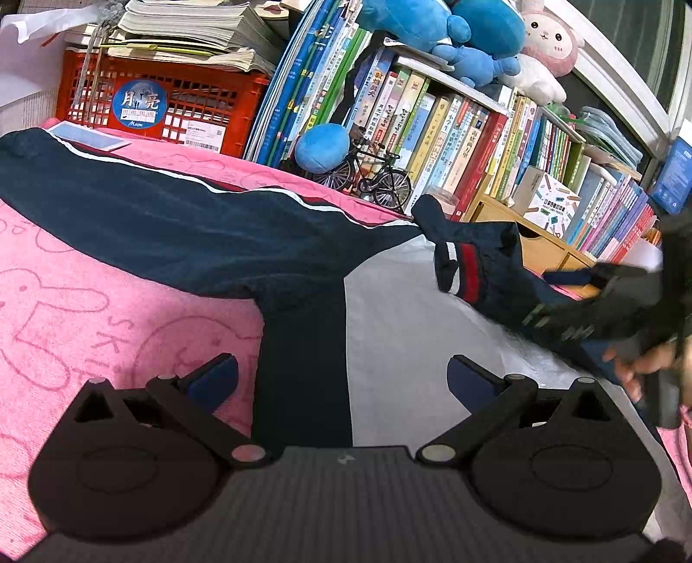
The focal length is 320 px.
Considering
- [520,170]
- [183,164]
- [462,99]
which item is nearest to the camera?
[183,164]

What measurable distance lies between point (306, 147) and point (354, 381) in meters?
0.33

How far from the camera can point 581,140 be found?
0.48 m

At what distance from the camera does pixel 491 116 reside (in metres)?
0.44

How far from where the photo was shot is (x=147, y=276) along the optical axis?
17.9 centimetres

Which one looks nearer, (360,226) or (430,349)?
(430,349)

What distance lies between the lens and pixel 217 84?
1.159 feet

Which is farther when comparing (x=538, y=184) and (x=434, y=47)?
(x=538, y=184)

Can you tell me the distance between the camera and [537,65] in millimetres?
433

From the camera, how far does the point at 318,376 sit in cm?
16.6

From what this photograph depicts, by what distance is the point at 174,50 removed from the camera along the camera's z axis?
261 mm

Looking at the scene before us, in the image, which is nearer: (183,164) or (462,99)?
(183,164)

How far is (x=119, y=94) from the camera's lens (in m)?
0.34

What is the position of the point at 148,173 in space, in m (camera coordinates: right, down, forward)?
(-0.211, -0.115, 0.288)

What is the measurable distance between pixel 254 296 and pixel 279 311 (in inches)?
0.80

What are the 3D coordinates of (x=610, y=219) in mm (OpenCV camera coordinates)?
(604, -140, 543)

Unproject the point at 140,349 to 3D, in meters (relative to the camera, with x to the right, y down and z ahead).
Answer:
(-0.103, 0.034, 0.137)

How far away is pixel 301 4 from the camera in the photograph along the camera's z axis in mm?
313

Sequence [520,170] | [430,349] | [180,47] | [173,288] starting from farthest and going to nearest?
1. [520,170]
2. [180,47]
3. [430,349]
4. [173,288]

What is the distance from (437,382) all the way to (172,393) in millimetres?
161

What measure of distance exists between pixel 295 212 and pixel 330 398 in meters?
0.21

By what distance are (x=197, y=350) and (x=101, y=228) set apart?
14.1 centimetres

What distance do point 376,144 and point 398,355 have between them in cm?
37.3
